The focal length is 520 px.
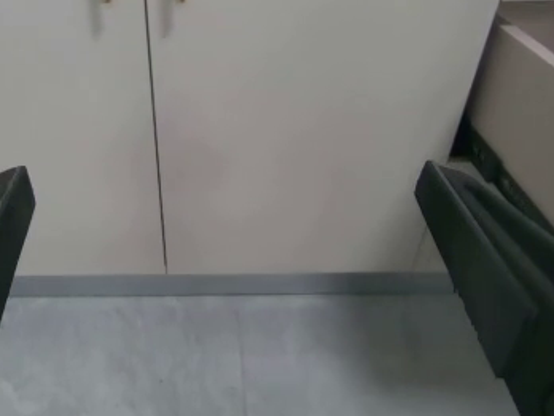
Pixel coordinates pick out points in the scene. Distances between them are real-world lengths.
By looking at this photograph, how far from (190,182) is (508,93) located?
42.0 cm

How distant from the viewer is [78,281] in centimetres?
90.0

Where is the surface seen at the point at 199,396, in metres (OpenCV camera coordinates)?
(-0.125, 0.301, 0.828)

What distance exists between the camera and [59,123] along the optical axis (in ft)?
2.143

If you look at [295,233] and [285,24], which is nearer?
[285,24]

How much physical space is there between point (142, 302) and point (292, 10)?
0.580 m

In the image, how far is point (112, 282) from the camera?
921 millimetres

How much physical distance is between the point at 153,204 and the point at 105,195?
0.073 m

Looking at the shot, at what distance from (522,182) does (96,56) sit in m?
0.527

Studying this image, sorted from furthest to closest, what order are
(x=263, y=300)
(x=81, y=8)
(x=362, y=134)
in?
(x=263, y=300) → (x=362, y=134) → (x=81, y=8)

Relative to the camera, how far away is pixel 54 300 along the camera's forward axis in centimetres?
91.0

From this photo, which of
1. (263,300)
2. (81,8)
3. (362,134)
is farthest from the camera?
(263,300)

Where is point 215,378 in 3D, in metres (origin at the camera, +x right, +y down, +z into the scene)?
(-0.102, 0.280, 0.855)

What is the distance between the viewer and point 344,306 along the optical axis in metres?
0.990

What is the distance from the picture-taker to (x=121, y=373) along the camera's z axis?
32.95 inches

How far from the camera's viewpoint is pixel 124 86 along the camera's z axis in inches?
25.08

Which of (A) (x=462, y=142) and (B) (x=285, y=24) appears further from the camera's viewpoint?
(A) (x=462, y=142)

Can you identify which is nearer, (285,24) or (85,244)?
(285,24)

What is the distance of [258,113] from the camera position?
0.692 m

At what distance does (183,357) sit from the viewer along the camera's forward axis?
872 mm

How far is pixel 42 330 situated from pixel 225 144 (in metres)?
0.482

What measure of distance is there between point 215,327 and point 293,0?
56.6 centimetres

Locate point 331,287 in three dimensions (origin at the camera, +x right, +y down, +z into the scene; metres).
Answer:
(0.098, 0.148, 1.006)
